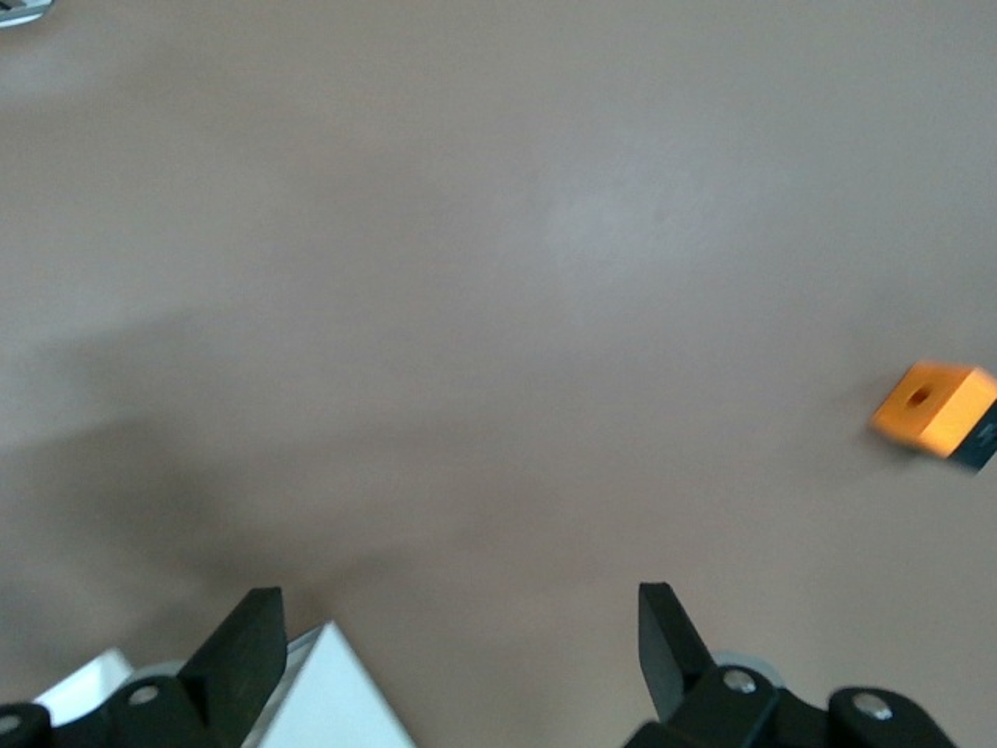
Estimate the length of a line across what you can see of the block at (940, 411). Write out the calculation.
Physical span ≈ 8.4 cm
Endpoints: (927, 452), (957, 365)
Span in the image = √((957 − 927)² + (452 − 365)²) = 92 px
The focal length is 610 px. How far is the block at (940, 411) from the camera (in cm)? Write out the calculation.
Distance = focal length × physical span ÷ span in the image = 610 × 8.4 ÷ 92 = 55.7 cm
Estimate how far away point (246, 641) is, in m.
0.129
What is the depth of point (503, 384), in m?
0.594
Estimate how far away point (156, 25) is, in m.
0.555
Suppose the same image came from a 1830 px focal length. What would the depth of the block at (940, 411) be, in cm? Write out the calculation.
Distance = focal length × physical span ÷ span in the image = 1830 × 8.4 ÷ 92 = 167.1 cm
